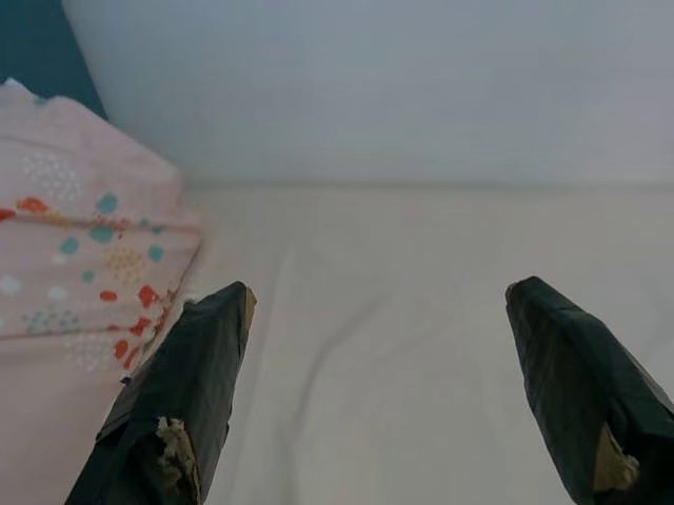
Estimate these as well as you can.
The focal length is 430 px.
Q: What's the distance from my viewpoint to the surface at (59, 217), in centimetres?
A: 49.2 cm
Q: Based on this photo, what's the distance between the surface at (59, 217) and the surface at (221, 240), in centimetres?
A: 31.4 cm
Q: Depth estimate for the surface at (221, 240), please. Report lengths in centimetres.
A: 78.6 cm
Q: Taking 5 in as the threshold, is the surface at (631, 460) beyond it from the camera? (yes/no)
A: No
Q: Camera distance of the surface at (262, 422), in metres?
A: 0.482 m
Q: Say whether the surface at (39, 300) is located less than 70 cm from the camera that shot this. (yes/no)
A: Yes
